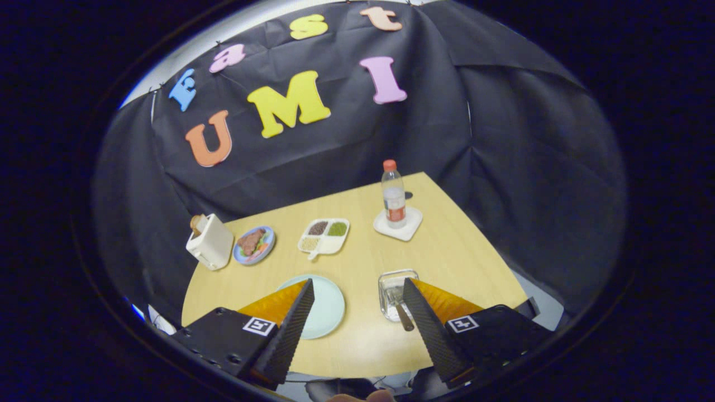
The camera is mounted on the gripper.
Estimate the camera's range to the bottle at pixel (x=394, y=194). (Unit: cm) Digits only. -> 47.1
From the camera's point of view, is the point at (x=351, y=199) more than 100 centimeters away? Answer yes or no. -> no
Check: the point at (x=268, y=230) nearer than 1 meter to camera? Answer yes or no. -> yes
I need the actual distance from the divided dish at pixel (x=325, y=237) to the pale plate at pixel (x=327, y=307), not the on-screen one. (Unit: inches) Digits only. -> 10.4
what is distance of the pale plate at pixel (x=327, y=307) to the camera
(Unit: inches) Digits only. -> 13.5
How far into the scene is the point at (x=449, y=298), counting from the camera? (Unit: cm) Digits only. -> 9.5
